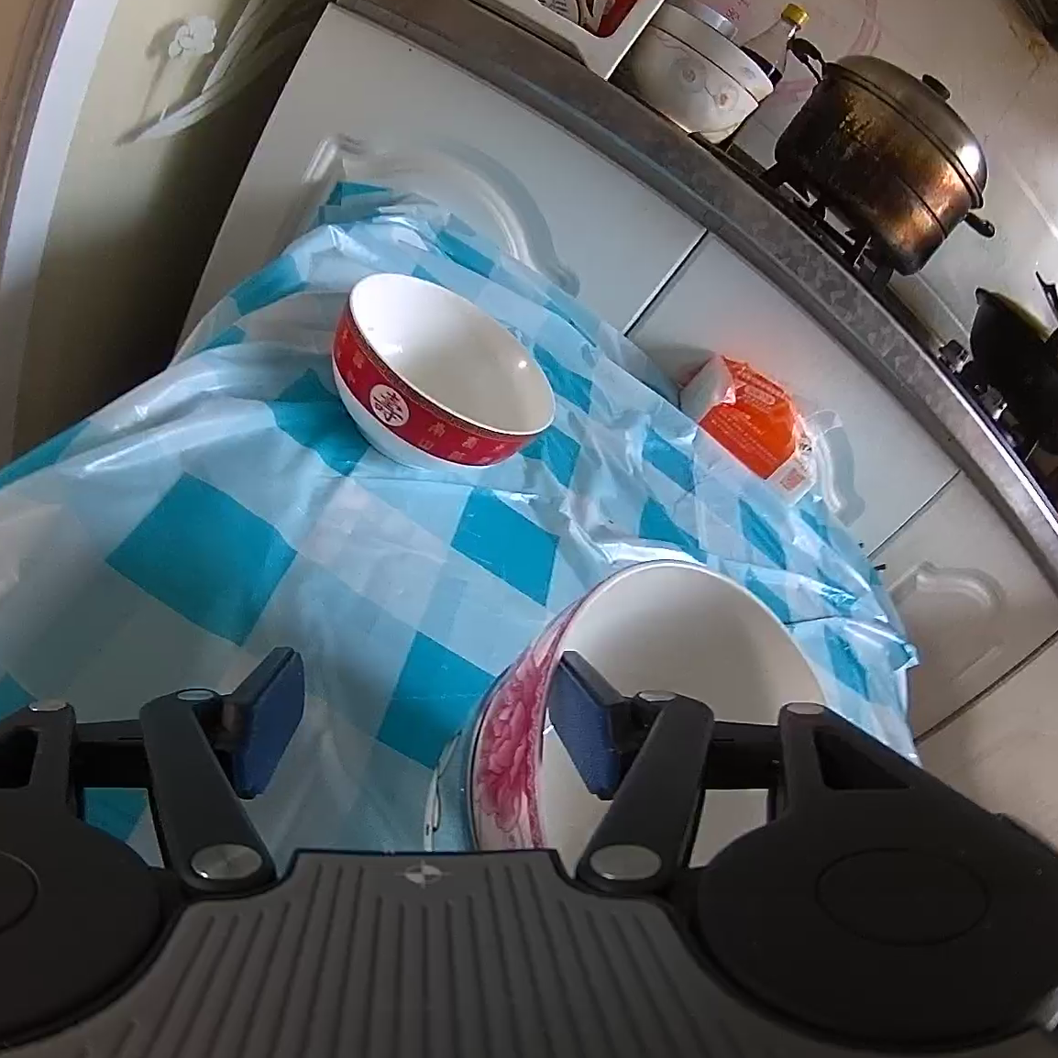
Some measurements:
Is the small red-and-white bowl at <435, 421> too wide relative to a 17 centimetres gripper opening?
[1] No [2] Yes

[1]

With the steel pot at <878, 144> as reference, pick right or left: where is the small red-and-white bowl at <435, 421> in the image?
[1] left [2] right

[1]

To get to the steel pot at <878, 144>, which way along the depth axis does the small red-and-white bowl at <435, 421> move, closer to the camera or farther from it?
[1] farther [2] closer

[1]

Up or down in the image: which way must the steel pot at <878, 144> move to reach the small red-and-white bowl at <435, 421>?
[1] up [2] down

[2]

